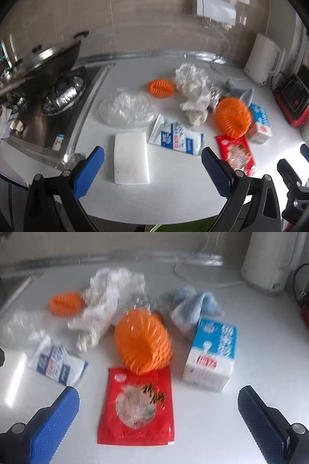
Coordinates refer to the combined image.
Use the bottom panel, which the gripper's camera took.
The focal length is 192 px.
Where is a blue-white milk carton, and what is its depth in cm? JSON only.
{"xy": [213, 355], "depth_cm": 25.3}
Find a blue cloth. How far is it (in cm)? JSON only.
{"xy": [194, 307], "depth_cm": 30.2}
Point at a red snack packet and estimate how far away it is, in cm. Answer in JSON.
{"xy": [137, 408], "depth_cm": 23.2}
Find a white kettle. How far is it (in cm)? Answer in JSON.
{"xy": [270, 251], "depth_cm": 39.5}
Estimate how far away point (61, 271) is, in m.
0.533
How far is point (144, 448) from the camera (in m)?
0.198
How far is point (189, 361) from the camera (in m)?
0.245
